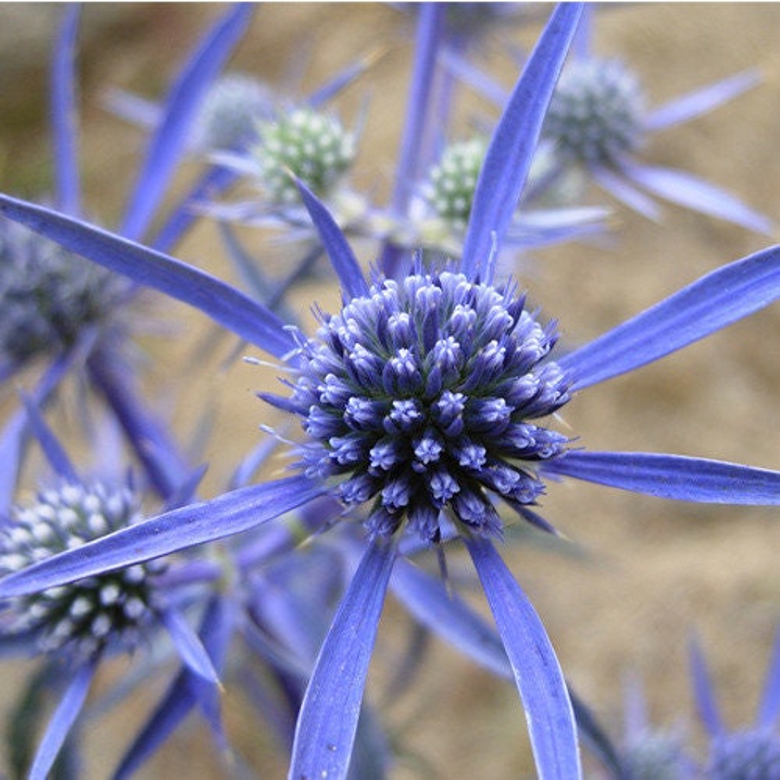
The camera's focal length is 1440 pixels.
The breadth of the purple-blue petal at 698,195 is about 0.3cm.
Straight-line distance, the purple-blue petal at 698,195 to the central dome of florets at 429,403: 4.4cm.
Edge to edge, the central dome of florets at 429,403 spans 1.8cm.
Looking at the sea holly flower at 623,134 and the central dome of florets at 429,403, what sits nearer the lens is the central dome of florets.
